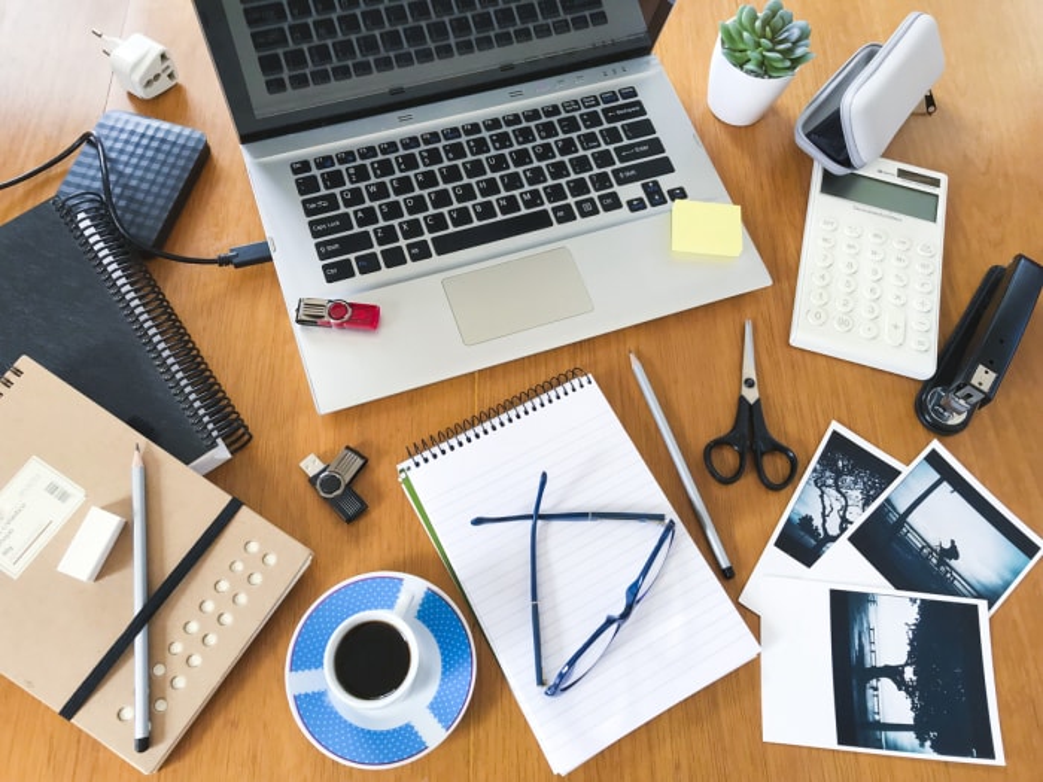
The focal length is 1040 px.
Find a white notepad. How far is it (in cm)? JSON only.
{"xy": [572, 566], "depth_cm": 64.1}
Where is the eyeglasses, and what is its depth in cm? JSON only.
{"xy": [611, 621], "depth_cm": 61.6}
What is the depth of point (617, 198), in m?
0.729
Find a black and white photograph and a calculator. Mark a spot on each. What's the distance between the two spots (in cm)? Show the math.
Black and white photograph: at (878, 671), depth ≈ 65.1 cm
Calculator: at (873, 267), depth ≈ 73.9 cm
Difference across the image ≈ 26.5 cm
Depth difference = 73.9 - 65.1 = 8.8 cm
Straight-line distance = sqrt(difference across the image^2 + depth difference^2) = sqrt(26.5^2 + 8.8^2) = 27.9 cm
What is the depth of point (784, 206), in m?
0.770
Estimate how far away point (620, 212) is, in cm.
72.7
